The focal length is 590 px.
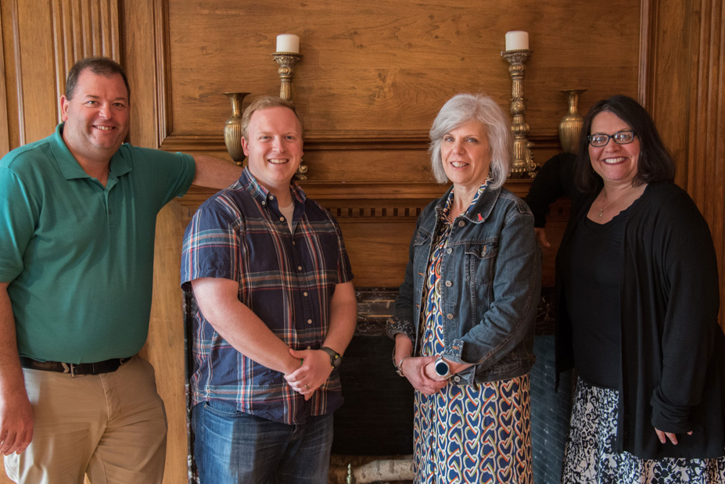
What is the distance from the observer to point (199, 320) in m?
1.64

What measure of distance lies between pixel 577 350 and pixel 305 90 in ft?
4.42

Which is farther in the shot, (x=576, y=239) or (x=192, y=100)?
(x=192, y=100)

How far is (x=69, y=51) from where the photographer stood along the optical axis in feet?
7.06

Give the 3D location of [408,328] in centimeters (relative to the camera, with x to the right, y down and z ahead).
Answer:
(14, 26, 179)

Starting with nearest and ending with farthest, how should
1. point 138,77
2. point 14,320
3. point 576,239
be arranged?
point 14,320
point 576,239
point 138,77

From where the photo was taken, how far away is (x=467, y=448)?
160cm

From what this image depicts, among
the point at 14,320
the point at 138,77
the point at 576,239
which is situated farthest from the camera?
the point at 138,77

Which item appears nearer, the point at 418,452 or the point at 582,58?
the point at 418,452

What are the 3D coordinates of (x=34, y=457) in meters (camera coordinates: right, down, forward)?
(-0.90, 0.59, 1.60)

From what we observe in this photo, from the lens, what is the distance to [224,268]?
1.49 metres

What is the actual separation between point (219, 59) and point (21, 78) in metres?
0.72

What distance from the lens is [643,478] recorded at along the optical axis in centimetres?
167

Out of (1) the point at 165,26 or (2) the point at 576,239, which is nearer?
(2) the point at 576,239

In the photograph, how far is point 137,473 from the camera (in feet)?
5.85

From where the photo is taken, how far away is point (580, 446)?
1.79 m

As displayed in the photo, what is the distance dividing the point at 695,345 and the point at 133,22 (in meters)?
2.13

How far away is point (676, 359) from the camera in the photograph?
158 centimetres

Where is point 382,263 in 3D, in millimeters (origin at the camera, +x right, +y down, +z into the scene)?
(79, 83, 2305)

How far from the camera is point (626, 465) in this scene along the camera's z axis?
1.70 m

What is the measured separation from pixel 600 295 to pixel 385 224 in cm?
85

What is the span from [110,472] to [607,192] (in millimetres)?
1755

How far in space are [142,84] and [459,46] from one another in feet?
3.93
